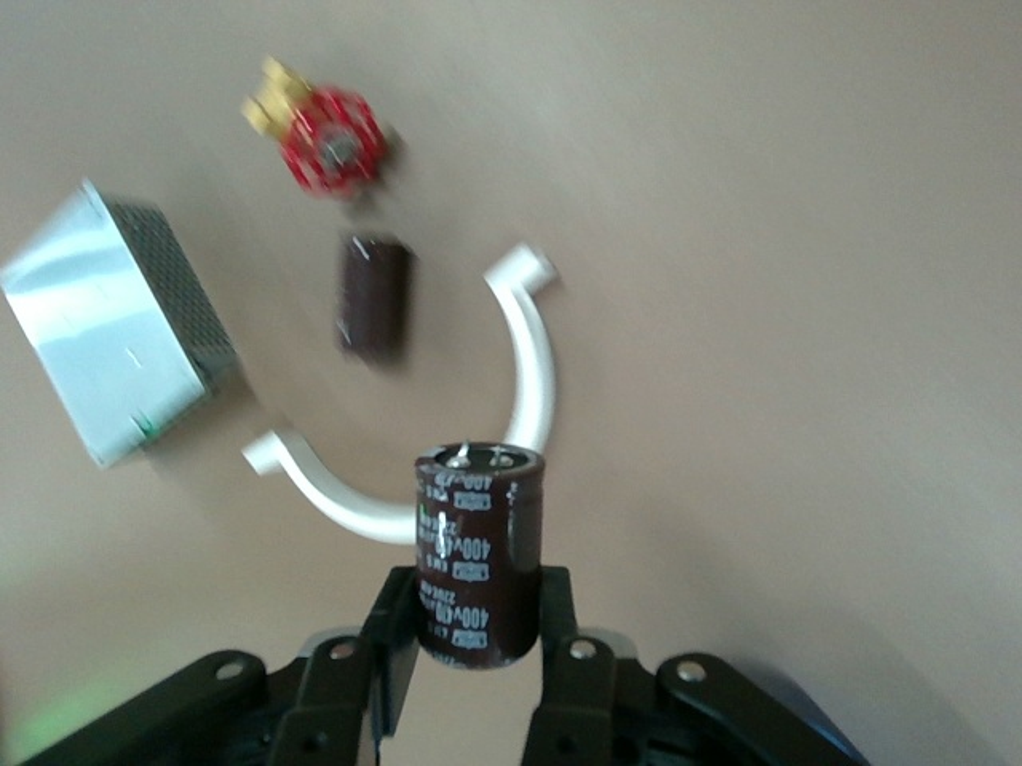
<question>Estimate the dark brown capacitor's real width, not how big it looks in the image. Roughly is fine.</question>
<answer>0.03 metres</answer>
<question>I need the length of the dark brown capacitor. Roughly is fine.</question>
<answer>0.05 metres</answer>
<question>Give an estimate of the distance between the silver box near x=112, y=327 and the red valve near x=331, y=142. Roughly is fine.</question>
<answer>0.17 metres</answer>
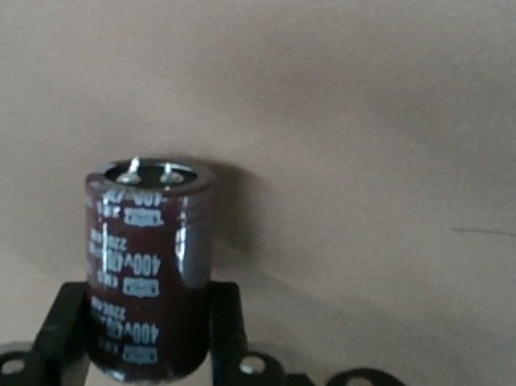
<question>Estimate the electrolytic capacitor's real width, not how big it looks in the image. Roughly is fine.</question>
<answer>0.03 metres</answer>
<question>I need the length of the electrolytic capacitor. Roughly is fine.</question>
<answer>0.05 metres</answer>
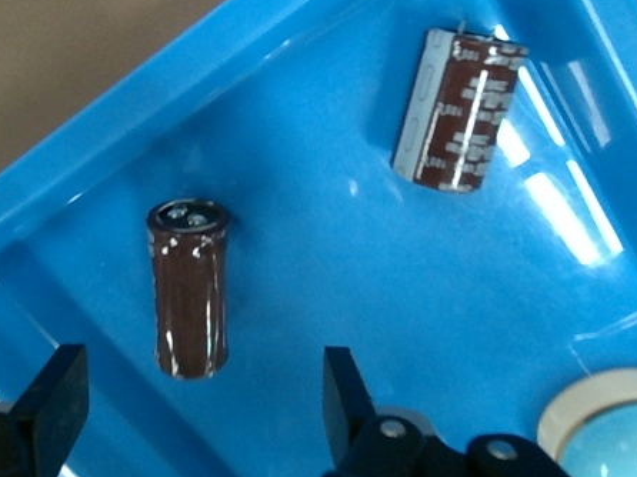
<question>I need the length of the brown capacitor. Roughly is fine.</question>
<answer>0.07 metres</answer>
